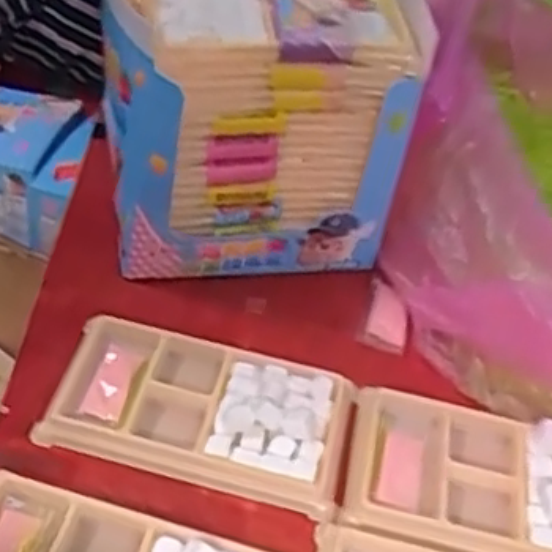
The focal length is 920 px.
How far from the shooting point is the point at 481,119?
0.490 m

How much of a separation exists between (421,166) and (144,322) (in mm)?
168

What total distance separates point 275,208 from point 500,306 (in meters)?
0.134

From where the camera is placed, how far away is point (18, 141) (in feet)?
3.495

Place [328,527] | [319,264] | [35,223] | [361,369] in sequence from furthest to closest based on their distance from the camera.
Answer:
[35,223], [319,264], [361,369], [328,527]

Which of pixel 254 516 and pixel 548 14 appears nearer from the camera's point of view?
pixel 254 516

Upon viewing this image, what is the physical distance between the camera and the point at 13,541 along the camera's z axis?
380mm

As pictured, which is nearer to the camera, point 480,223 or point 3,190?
point 480,223

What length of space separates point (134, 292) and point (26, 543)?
163mm

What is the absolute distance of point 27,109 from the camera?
1121 millimetres

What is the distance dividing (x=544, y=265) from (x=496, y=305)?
0.123 ft

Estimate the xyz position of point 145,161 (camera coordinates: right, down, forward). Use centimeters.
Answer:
(-6.5, -5.7, 45.6)

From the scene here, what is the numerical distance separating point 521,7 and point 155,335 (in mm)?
287

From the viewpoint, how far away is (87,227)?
56.3 cm

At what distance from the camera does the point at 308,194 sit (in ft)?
1.640

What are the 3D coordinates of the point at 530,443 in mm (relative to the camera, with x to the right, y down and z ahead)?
(118, 78, 443)

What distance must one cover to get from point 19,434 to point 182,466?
0.252ft

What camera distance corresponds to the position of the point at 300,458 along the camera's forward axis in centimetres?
42.5

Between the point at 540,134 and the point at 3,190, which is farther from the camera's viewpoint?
the point at 3,190

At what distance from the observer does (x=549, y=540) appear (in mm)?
410

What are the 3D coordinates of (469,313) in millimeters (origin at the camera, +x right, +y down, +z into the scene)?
(93, 18, 452)

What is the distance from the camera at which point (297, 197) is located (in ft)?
1.642

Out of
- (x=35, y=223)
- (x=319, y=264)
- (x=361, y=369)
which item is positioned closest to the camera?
(x=361, y=369)
